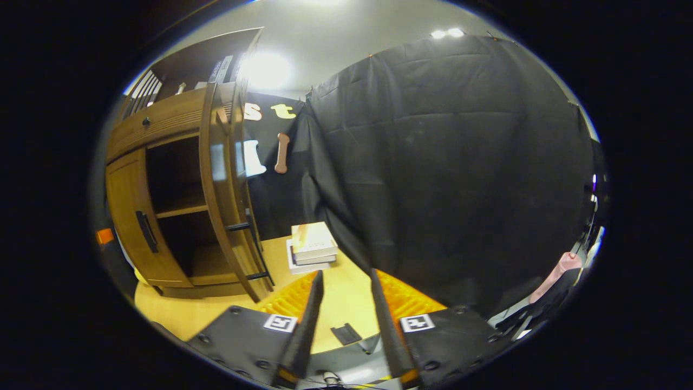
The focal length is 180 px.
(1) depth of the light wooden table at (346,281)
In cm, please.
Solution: 54.3 cm
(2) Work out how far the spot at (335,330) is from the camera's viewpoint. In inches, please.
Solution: 13.0 in
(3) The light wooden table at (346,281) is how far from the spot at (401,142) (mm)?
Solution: 674 mm
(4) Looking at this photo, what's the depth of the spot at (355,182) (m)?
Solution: 0.943 m
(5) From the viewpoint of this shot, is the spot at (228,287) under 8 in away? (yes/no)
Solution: No
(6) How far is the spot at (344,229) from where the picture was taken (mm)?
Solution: 1171 mm
